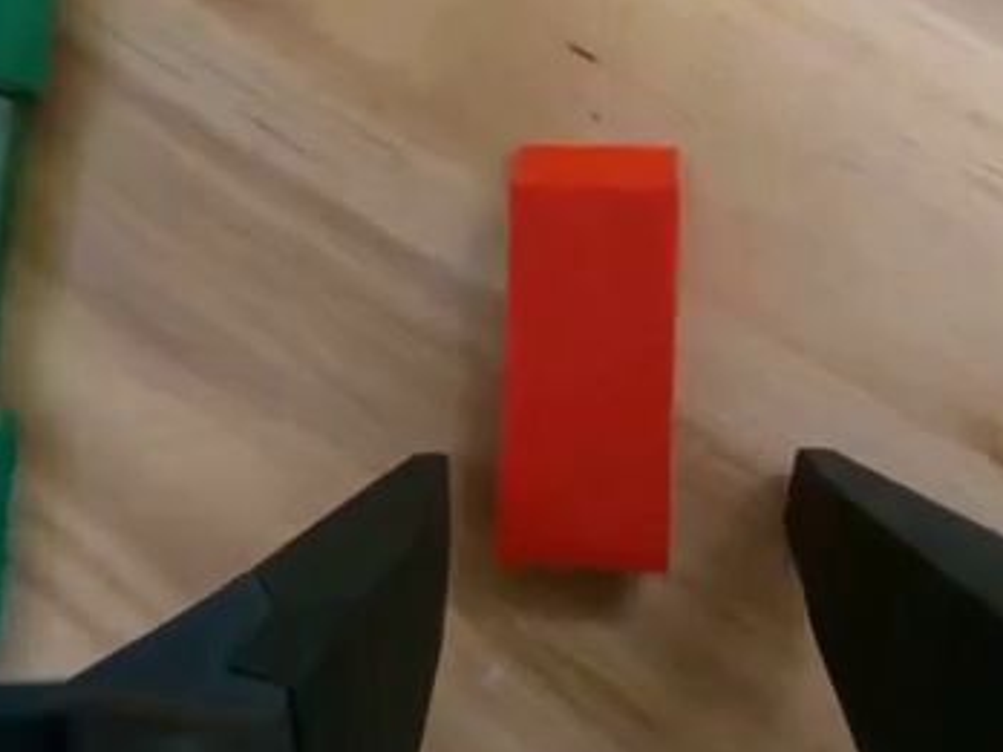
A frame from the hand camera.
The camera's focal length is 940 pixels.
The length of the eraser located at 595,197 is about 5 centimetres.
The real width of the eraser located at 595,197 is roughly 2 centimetres.
